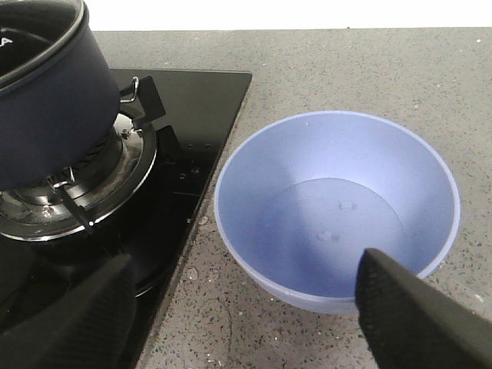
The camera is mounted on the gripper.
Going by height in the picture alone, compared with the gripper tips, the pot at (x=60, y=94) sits higher.
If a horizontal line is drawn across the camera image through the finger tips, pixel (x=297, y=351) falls below it.
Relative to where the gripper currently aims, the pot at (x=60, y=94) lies 13.0 centimetres left and 3.2 centimetres up.
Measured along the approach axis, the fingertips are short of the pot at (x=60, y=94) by 17.1 centimetres.
